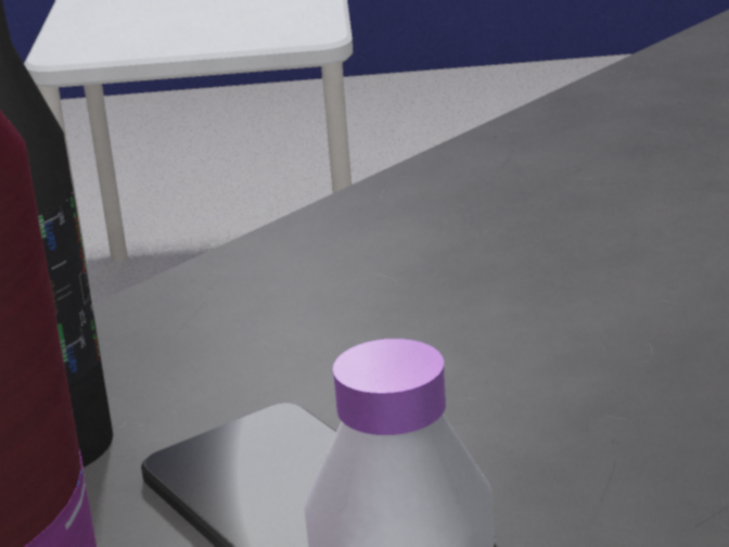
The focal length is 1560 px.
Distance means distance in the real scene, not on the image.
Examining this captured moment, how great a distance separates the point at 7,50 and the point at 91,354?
13.1 centimetres

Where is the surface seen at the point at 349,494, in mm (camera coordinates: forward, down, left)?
(421, 60, 4)

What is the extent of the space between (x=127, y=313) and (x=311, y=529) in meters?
0.374

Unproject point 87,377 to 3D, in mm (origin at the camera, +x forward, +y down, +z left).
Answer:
(648, 43, 115)

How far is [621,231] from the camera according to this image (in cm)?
83.3

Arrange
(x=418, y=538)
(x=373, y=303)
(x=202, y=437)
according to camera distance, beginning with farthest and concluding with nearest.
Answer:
(x=373, y=303) → (x=202, y=437) → (x=418, y=538)

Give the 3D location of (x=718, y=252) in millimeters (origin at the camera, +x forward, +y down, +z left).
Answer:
(802, -11, -183)

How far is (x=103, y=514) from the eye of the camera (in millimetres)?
624

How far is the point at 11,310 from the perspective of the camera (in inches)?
12.60

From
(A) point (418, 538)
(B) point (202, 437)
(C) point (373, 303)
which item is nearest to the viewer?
(A) point (418, 538)

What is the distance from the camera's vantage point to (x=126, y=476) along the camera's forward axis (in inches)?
25.51

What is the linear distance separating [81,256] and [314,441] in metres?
0.121

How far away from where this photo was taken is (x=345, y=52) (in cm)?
208.3

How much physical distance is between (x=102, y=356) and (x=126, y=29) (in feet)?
4.956

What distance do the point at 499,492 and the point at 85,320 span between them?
18.3 centimetres

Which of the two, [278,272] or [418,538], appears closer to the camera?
[418,538]

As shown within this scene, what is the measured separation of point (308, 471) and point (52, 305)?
11.60 inches

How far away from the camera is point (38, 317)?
0.332 m

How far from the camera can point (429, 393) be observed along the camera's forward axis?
0.413 m

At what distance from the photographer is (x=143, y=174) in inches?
116.56

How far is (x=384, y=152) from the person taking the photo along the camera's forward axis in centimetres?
297.5

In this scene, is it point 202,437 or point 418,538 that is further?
point 202,437

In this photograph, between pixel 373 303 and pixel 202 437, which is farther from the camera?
pixel 373 303
